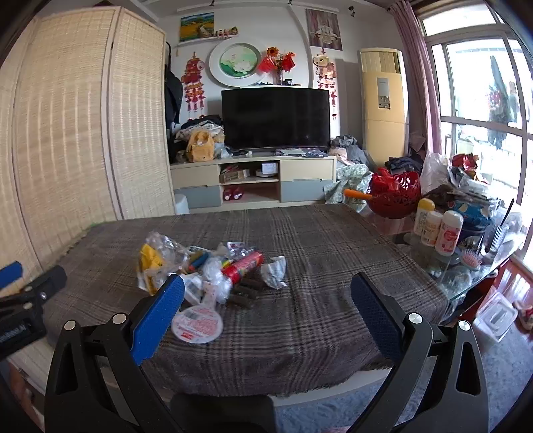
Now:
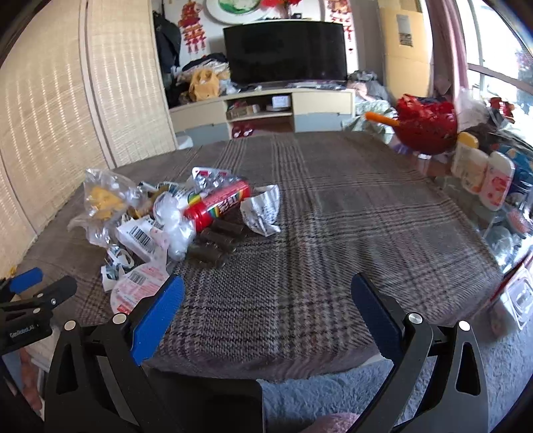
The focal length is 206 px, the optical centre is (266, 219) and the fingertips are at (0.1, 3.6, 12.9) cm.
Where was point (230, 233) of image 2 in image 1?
[253, 287]
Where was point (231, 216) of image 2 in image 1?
[250, 275]
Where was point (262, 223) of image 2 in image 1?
[275, 280]
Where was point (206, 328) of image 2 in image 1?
[247, 344]
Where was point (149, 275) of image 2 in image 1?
[201, 313]
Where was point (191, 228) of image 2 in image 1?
[229, 283]
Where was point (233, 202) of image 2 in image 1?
[253, 266]
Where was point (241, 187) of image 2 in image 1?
[257, 256]
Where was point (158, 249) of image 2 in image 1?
[207, 296]
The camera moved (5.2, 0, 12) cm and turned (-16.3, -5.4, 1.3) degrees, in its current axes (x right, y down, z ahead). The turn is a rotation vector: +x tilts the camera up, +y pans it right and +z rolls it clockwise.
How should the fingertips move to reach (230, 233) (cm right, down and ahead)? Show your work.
In image 1: (253, 287)
Lens distortion: small
Corrected for the turn = (253, 287) rotated by (16.3, 5.4, -1.3) degrees = (274, 226)
Disparity in x = 274 − 230 = 44 px
Pixels from centre = 274 − 266 = 8 px
Depth = (focal length × move right − pixels from centre × move ahead) ÷ disparity = (206 × 5.2 − 8 × 12) ÷ 44 = (1071.2 − 96) ÷ 44 = 975.2 ÷ 44 = 22.2 cm
Right of the camera = (x − centre x) × depth ÷ focal length = (230 − 266) × 22.2 ÷ 206 = -3.9 cm
Down from the camera = (y − centre y) × depth ÷ focal length = (233 − 219) × 22.2 ÷ 206 = 1.5 cm
From the fingertips = (right, down, depth) − fingertips = (-3.9, 1.5, 22.2) − (0.1, 3.6, 12.9) = (-4.0, -2.1, 9.3) cm
Is that point where the fingertips would close? no
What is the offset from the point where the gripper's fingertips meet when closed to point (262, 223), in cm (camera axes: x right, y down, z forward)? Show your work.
In image 1: (275, 280)
Lens distortion: small
Corrected for the turn = (275, 280) rotated by (16.3, 5.4, -1.3) degrees = (295, 219)
Disparity in x = 295 − 262 = 33 px
Pixels from centre = 295 − 266 = 29 px
Depth = (focal length × move right − pixels from centre × move ahead) ÷ disparity = (206 × 5.2 − 29 × 12) ÷ 33 = (1071.2 − 348) ÷ 33 = 723.2 ÷ 33 = 21.9 cm
Right of the camera = (x − centre x) × depth ÷ focal length = (262 − 266) × 21.9 ÷ 206 = -0.4 cm
Down from the camera = (y − centre y) × depth ÷ focal length = (223 − 219) × 21.9 ÷ 206 = 0.4 cm
From the fingertips = (right, down, depth) − fingertips = (-0.4, 0.4, 21.9) − (0.1, 3.6, 12.9) = (-0.5, -3.2, 9.0) cm
Is that point where the fingertips would close? no
